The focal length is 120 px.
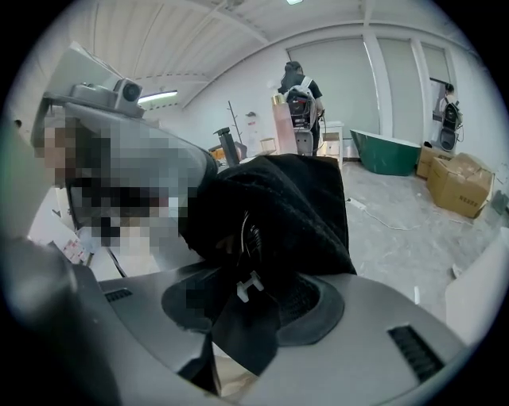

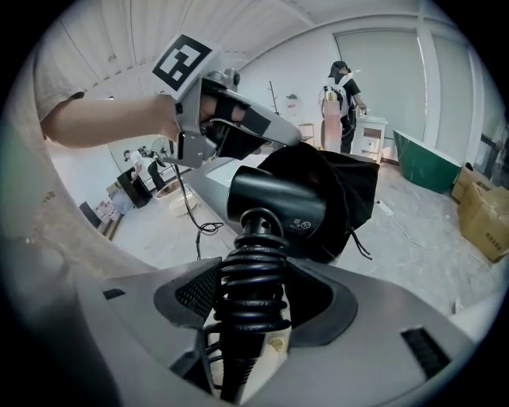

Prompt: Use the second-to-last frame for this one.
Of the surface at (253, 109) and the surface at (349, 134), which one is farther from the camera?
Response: the surface at (253, 109)

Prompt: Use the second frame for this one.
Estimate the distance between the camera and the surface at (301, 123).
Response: approximately 2.46m

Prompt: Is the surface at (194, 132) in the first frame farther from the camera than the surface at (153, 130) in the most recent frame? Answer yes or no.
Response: yes

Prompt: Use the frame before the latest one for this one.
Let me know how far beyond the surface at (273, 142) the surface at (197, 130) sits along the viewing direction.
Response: approximately 1.36m

